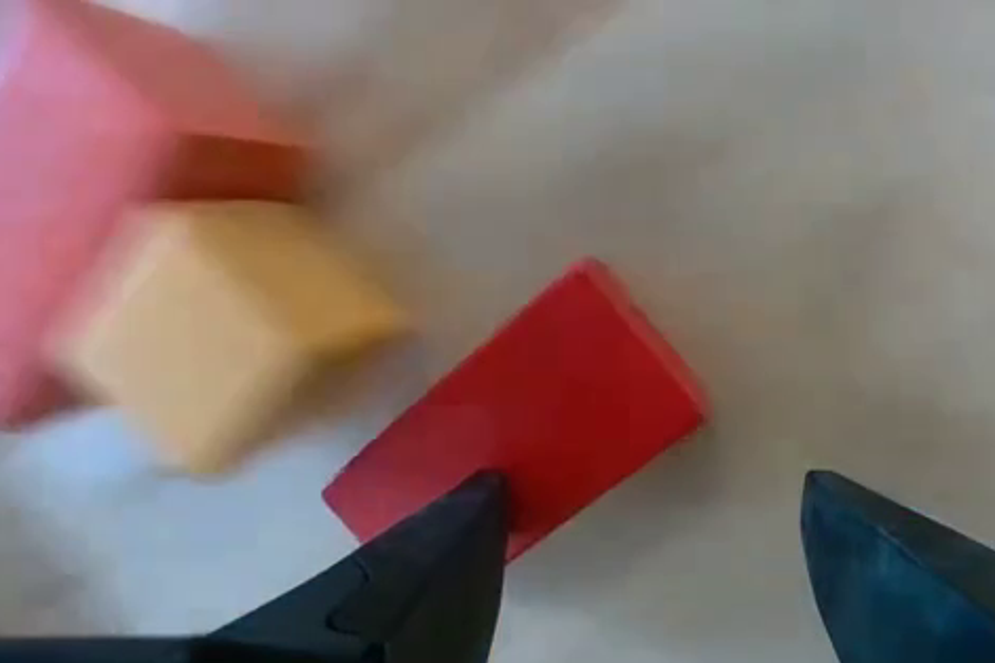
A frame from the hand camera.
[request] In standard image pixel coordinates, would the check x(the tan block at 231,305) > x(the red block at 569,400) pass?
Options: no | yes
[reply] no
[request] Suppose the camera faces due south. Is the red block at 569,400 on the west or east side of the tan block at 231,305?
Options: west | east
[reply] west
